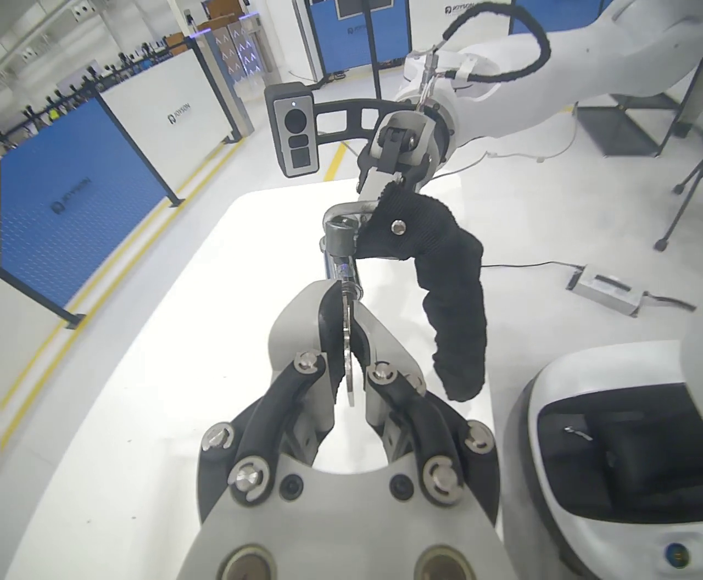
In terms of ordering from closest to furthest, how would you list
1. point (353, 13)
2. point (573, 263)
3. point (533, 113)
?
point (533, 113)
point (573, 263)
point (353, 13)

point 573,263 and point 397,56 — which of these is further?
point 397,56

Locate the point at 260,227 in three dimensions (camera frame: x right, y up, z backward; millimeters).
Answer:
(-206, 174, -616)

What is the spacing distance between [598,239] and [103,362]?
2977 mm

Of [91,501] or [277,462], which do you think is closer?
[277,462]

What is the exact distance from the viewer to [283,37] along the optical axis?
3083 millimetres

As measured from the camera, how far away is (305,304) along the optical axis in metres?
0.109

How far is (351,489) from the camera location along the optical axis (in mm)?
57

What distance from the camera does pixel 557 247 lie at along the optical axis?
1246 mm

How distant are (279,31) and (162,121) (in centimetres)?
197.3

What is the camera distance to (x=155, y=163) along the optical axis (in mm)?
2424

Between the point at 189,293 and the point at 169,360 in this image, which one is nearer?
the point at 169,360

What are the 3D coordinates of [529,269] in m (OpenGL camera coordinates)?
(0.869, 0.150, -1.223)

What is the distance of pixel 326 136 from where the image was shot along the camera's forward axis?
223mm

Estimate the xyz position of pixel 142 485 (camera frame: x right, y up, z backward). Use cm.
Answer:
(-26.3, -23.5, -31.4)

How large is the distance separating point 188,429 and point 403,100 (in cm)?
45.8

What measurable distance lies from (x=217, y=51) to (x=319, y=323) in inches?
149.55

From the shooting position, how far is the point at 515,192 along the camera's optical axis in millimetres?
1550

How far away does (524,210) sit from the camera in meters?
1.446

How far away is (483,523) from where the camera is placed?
51 millimetres

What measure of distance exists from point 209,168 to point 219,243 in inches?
128.47

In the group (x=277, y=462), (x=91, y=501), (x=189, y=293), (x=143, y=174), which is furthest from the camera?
(x=143, y=174)

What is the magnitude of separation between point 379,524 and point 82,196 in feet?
10.169
